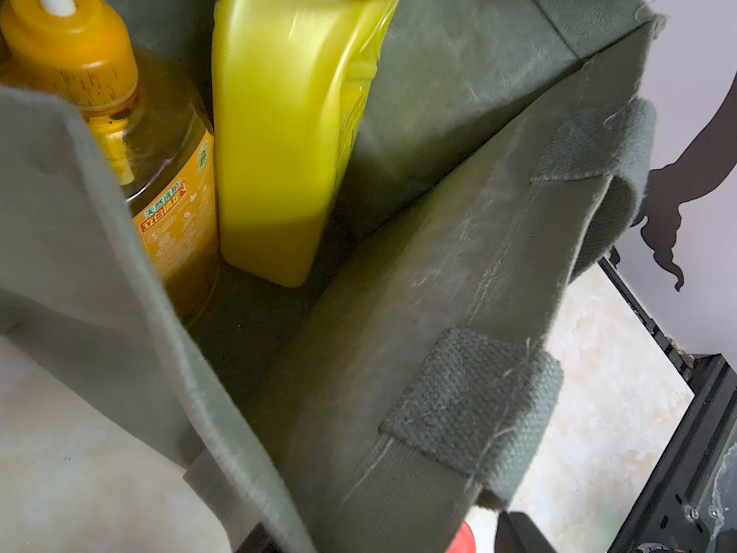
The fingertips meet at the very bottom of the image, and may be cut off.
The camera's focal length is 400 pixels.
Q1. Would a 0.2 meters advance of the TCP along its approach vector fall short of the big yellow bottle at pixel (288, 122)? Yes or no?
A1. no

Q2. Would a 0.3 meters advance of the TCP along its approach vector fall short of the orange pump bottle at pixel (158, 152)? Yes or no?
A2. no

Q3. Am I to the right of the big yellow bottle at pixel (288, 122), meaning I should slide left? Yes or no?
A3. yes

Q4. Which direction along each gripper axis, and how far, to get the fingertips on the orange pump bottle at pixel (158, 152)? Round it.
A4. You'd move 10 centimeters to the left, 7 centimeters up and 12 centimeters forward.

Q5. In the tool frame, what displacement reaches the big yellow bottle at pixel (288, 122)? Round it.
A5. Measured from the fingertips in the end effector's frame, the big yellow bottle at pixel (288, 122) lies 5 centimeters to the left, 8 centimeters up and 15 centimeters forward.

